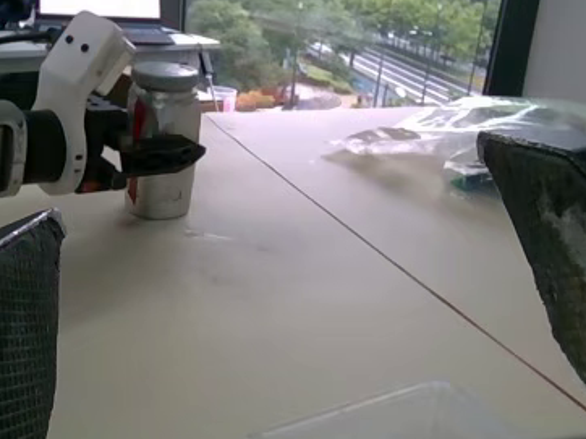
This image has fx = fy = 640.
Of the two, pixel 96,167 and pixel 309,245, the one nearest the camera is pixel 96,167.
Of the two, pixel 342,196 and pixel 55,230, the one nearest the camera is pixel 55,230.
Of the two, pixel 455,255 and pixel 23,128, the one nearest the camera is pixel 23,128.
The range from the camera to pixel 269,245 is 46 cm.
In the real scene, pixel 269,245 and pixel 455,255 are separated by 14 cm, point to point.
